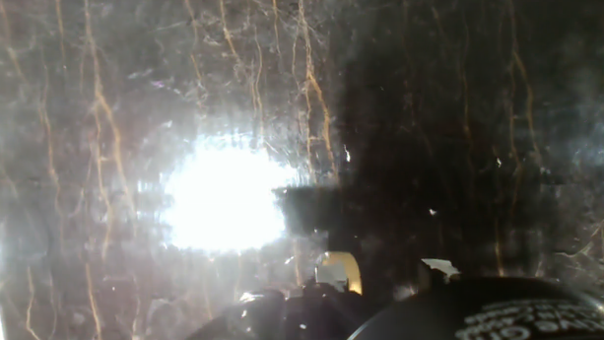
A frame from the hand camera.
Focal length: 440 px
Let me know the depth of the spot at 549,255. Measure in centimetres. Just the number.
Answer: 32.8
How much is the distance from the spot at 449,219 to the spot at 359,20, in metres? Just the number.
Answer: 0.157
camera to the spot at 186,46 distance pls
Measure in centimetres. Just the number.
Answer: 31.3
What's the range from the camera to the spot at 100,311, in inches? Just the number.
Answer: 12.5
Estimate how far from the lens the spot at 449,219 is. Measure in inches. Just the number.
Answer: 12.8
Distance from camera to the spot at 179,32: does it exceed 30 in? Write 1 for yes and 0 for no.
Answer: 0
